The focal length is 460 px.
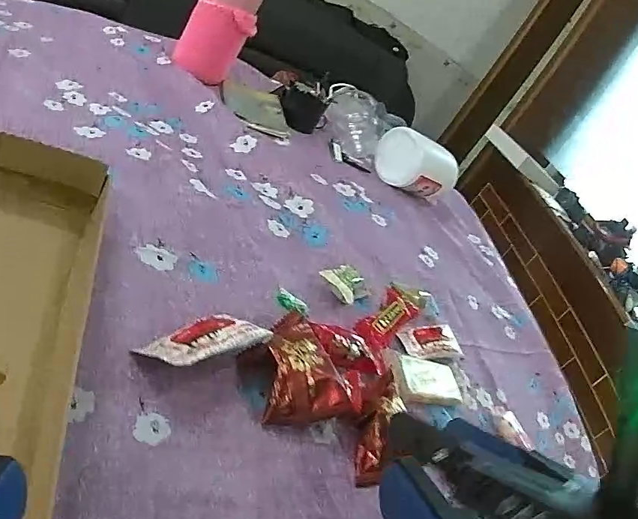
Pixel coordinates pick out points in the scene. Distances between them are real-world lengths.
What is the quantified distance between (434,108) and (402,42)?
34.0cm

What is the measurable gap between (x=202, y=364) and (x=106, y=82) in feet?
1.153

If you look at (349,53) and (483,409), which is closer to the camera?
(483,409)

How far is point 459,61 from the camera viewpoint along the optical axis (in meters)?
1.832

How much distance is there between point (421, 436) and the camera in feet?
0.708

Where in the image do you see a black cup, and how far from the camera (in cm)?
(303, 104), 59.9 cm

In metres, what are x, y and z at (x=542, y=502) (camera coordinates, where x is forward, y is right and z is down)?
(0.153, 0.097, 0.090)

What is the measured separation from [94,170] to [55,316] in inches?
3.86

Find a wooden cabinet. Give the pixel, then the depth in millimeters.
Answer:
(554, 277), 1141 millimeters

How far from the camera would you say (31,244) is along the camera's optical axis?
227 millimetres

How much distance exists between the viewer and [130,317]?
9.31 inches

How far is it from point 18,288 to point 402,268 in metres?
0.368

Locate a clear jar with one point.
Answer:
(355,115)

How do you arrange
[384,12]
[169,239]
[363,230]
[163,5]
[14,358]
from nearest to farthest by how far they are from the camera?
[14,358], [169,239], [363,230], [163,5], [384,12]

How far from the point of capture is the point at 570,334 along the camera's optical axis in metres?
1.046

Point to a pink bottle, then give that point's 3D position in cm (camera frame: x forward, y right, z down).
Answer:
(220, 25), at (51.7, -10.4, -29.5)

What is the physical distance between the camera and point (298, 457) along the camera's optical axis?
237 mm

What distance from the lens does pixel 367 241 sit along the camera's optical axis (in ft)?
1.570

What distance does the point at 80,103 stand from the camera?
1.217ft

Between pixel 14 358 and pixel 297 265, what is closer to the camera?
pixel 14 358

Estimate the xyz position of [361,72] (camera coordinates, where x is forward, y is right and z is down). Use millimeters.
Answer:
(1547, 179, -660)
